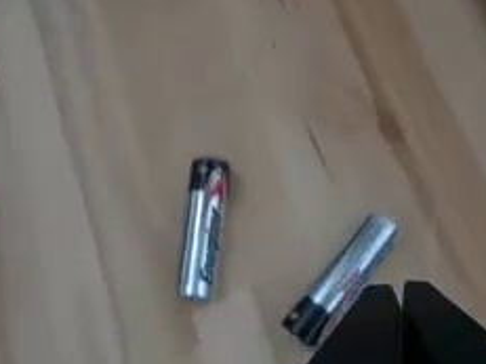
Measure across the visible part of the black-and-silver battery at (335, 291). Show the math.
Actual size ≈ 5.0 cm
Opposite edges: (297, 337), (393, 221)
Size in pixels = sqrt((393 - 297)^2 + (337 - 221)^2) = 151 px
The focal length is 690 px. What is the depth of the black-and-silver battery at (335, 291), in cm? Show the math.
Depth = focal length * actual size / size in pixels = 690 * 5.0 / 151 = 22.8 cm
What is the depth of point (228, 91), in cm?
26.0
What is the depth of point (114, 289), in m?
0.24
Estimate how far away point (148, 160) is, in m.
0.25
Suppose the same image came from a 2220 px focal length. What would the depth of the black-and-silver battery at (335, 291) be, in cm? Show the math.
Depth = focal length * actual size / size in pixels = 2220 * 5.0 / 151 = 73.5 cm
